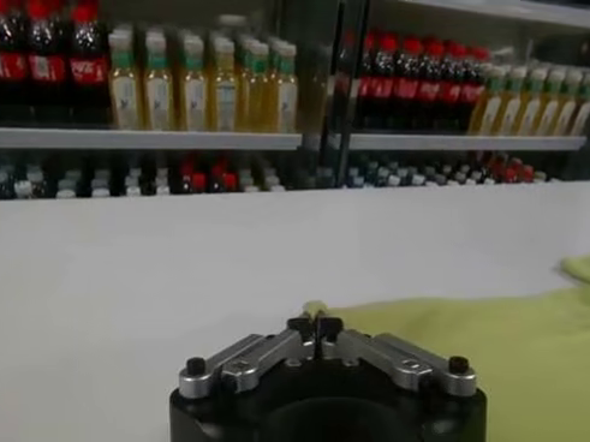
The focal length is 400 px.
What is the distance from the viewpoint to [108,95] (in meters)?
0.826

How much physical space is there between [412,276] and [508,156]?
1.404m

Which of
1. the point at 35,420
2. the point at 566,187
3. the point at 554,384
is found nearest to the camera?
the point at 35,420

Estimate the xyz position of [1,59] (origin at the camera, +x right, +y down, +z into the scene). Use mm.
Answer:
(-548, -301, 730)

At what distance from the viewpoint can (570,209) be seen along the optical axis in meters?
0.542

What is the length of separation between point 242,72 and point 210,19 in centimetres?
27.7

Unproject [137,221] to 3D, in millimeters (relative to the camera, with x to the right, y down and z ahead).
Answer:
(-153, 1, 382)

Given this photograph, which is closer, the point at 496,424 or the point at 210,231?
the point at 496,424

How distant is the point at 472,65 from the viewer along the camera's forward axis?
1.064 meters

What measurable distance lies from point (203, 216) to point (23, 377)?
217 mm

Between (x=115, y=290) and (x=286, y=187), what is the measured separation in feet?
2.670

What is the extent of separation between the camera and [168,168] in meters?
1.046

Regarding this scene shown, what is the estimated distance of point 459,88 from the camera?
1075 mm

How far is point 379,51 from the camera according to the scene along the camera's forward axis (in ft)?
3.231

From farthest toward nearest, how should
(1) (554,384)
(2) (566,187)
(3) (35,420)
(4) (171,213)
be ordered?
(2) (566,187), (4) (171,213), (1) (554,384), (3) (35,420)

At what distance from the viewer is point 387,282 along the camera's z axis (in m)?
0.338

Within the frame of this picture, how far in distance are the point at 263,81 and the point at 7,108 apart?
20.75 inches

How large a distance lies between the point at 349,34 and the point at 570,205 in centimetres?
52.7

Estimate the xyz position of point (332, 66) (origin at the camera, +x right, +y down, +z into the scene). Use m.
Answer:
(0.079, -0.325, 0.833)

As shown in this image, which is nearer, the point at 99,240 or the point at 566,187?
the point at 99,240

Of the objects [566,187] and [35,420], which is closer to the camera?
[35,420]

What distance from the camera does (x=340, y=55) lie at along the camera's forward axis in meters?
0.838

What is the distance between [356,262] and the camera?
36.1cm
